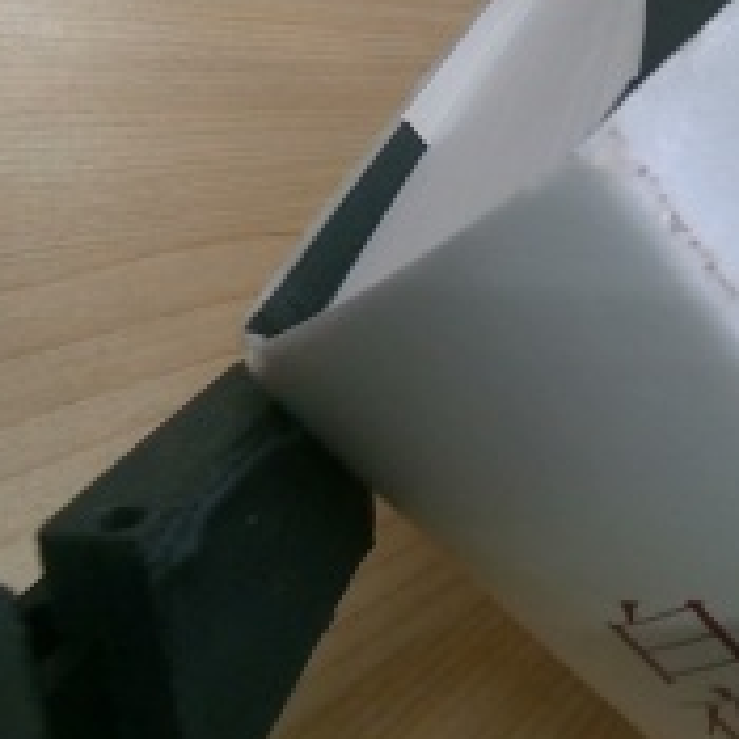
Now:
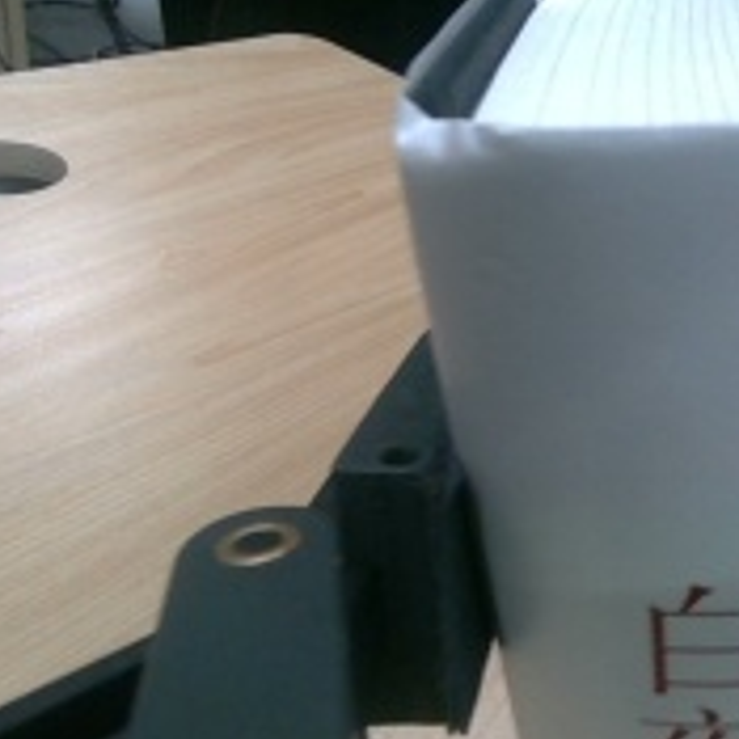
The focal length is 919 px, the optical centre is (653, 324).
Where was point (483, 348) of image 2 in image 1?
moved
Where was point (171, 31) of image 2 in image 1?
out of view
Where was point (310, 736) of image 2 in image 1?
on the gripper
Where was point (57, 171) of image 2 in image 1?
out of view
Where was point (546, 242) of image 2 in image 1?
moved
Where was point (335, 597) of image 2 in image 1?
on the gripper
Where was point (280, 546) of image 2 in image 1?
on the gripper
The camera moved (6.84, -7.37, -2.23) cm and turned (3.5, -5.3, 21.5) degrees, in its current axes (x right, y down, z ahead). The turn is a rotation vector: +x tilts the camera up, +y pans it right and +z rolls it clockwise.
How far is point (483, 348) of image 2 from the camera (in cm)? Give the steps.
Same point in image 1: it moved, so can't triangulate
Estimated depth ≈ 6.7 cm
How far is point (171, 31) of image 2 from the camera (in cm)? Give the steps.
Same point in image 1: out of view, so can't triangulate
Estimated depth ≈ 139.4 cm
